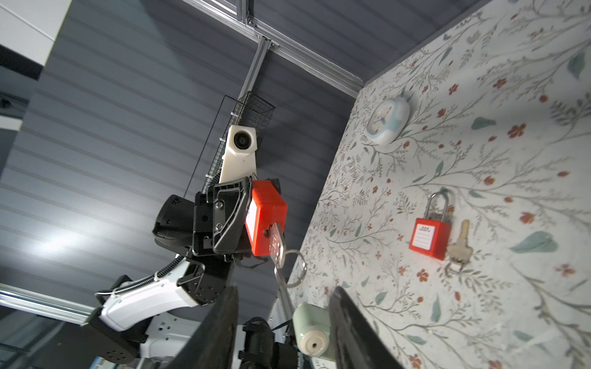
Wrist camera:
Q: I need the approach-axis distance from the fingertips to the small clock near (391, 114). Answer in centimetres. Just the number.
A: 37.9
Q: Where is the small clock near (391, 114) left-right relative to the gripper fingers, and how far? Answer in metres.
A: right: 0.226
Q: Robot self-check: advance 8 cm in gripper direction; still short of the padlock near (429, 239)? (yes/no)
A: Yes.
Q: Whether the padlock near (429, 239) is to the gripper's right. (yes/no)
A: Yes.
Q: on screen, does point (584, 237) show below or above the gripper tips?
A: Above.
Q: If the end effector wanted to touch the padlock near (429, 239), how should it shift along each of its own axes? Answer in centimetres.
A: right: 19.5, then down: 10.1, then forward: 14.9
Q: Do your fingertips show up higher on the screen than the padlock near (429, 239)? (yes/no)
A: No.
